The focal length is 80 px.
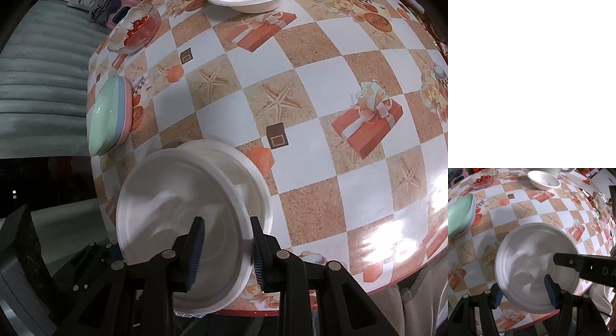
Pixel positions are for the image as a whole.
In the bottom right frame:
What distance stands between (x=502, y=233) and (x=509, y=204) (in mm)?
97

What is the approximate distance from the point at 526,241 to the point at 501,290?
0.264 ft

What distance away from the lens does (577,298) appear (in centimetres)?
6.6

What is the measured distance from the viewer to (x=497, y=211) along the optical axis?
0.610 ft

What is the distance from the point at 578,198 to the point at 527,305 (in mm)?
463

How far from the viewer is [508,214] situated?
19.2cm

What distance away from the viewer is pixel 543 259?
14.1cm

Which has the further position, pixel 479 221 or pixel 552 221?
pixel 552 221

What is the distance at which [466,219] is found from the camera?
0.120m

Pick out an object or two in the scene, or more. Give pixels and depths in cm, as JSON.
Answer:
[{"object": "table", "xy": [514, 210], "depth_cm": 19.7}]

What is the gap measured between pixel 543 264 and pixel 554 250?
0.033 m

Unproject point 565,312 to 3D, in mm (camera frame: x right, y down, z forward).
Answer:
(28, 48, 46)

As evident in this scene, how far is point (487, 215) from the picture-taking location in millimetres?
178

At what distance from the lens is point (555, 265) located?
14.1cm

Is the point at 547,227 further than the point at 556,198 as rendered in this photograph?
No

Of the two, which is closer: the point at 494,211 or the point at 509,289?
the point at 509,289

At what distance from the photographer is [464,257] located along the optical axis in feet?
0.498

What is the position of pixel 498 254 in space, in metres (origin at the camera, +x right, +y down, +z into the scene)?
(-0.043, 0.003, 0.095)
